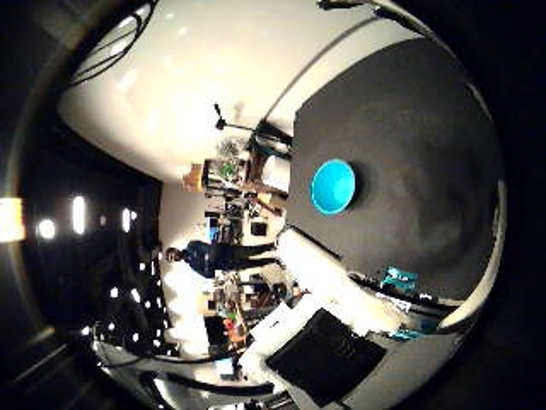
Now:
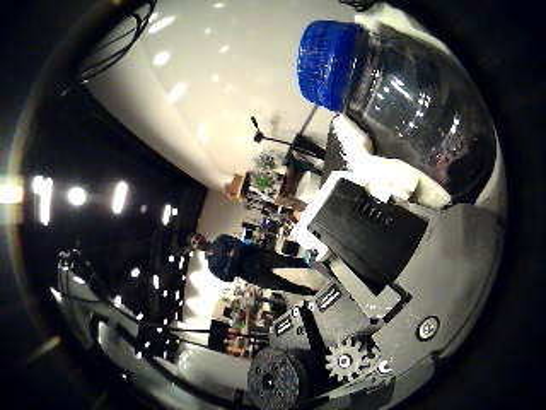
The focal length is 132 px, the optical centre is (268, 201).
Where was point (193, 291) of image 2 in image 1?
[172, 293]
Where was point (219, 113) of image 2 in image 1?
[176, 101]
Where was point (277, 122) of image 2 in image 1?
[240, 108]
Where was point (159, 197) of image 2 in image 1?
[116, 203]
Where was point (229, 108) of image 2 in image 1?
[188, 95]
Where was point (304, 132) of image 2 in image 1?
[268, 118]
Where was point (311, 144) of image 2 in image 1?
[274, 129]
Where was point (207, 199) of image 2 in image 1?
[164, 194]
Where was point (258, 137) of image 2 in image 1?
[220, 124]
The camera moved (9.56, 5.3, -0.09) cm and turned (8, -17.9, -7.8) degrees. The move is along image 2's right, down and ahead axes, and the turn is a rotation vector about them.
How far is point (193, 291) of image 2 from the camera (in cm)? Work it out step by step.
Same point in image 1: (172, 293)
Lens distortion: too large to triangulate
Depth ~ 471.7 cm
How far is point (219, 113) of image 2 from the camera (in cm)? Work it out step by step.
Same point in image 1: (176, 101)
Lens distortion: too large to triangulate
Depth ~ 101.4 cm
